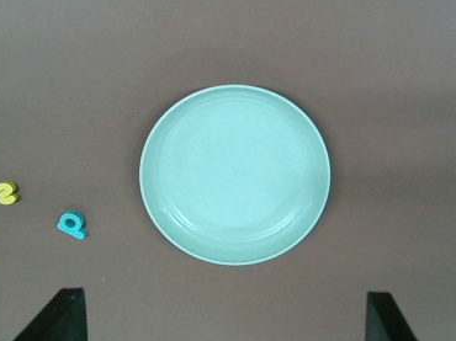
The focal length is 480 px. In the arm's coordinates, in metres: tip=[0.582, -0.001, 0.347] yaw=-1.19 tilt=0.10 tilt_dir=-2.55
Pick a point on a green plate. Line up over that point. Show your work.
Green plate: pixel (236, 175)
Where the gripper would land: (241, 117)
Error right in the image ≈ -0.007 m
Error up in the image ≈ -0.064 m
Image right, in the arm's axes = (cos(yaw), sin(yaw)) = (cos(-1.19), sin(-1.19)) = (0.372, -0.928)
Image up, in the arm's axes = (-sin(yaw), cos(yaw)) = (0.928, 0.372)
Move = error right × image right + error up × image up = -0.007 × (0.372, -0.928) + (-0.064) × (0.928, 0.372) = (-0.062, -0.017) m
Target = tip + move = (0.582, -0.001) + (-0.062, -0.017) = (0.520, -0.018) m
Length of the move = √((-0.062)² + (-0.017)²) = 0.064 m
Lined up already (within 0.02 m)? 0.064 ≥ 0.02, so no
